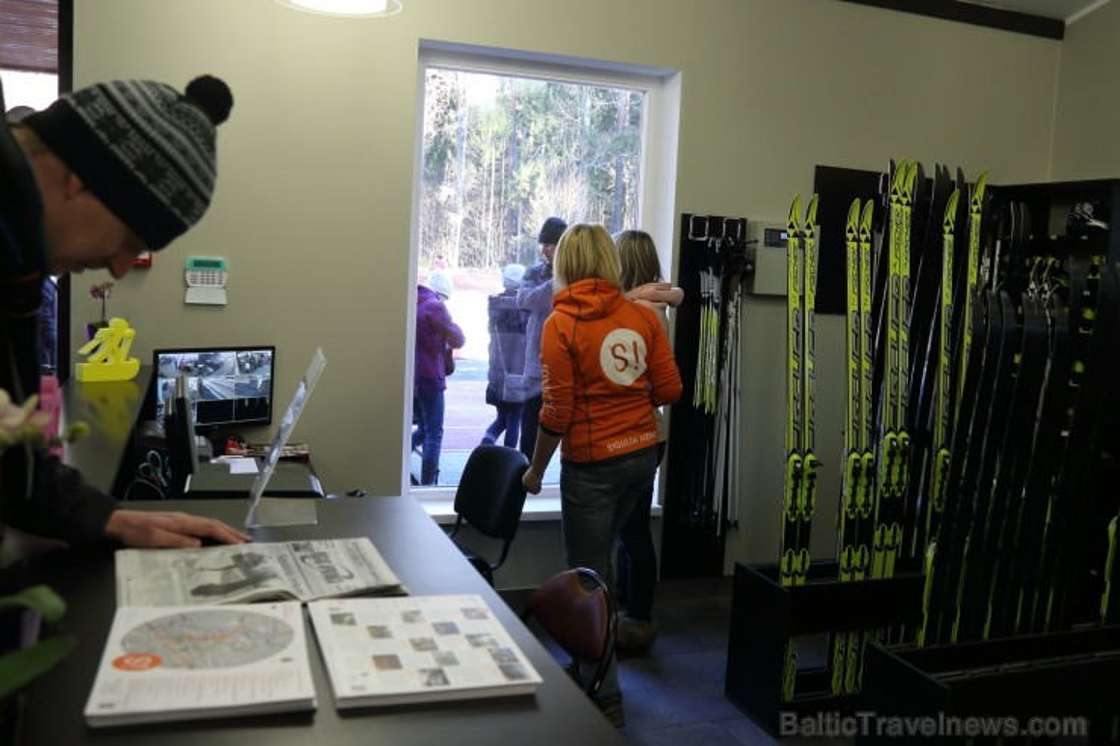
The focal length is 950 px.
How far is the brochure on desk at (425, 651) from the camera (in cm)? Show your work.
Edge pixels: (309, 603), (542, 682)
Real span ≈ 28.6 cm
Span in pixels = √((542 - 309)² + (682 - 603)²) = 246 px
Depth = focal length × real span / span in pixels = 950 × 28.6 / 246 = 110.4 cm
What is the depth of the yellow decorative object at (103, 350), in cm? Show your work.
Edge pixels: (75, 365), (140, 365)
Real span ≈ 21.8 cm
Span in pixels = 140 - 75 = 65 px
Depth = focal length × real span / span in pixels = 950 × 21.8 / 65 = 318.6 cm
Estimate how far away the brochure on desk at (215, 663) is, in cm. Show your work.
Edge pixels: (84, 709), (316, 690)
Real span ≈ 24.7 cm
Span in pixels = √((316 - 84)² + (709 - 690)²) = 233 px
Depth = focal length × real span / span in pixels = 950 × 24.7 / 233 = 100.7 cm
